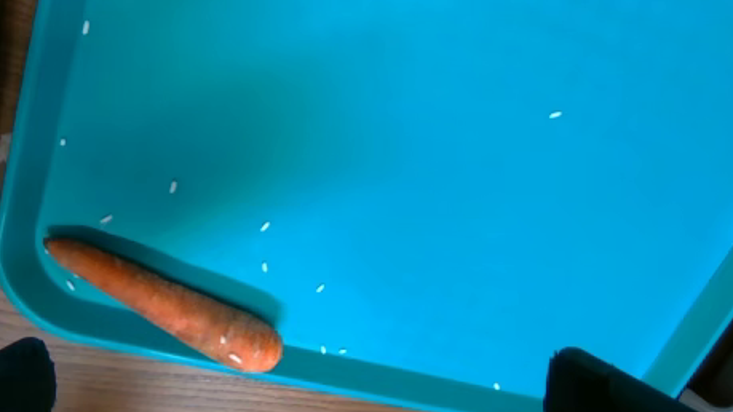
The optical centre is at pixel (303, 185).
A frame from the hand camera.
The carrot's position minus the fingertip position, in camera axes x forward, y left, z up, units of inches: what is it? 6.4, 1.6, -1.5
